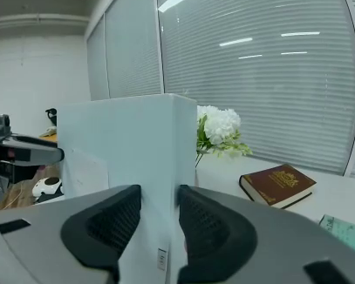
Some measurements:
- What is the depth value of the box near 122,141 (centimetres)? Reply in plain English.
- The box near 122,141 appears at a camera distance of 11.2 centimetres.
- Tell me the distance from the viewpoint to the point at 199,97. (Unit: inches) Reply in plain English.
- The point at 199,97 sits 30.2 inches from the camera.
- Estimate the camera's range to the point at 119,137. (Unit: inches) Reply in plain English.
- From the viewpoint of this photo, the point at 119,137 is 4.4 inches away.
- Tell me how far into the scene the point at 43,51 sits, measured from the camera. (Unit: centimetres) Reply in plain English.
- The estimated depth of the point at 43,51 from the camera is 136.6 centimetres.
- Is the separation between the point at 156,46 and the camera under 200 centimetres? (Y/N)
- Y
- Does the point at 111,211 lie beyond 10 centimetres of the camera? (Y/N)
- N
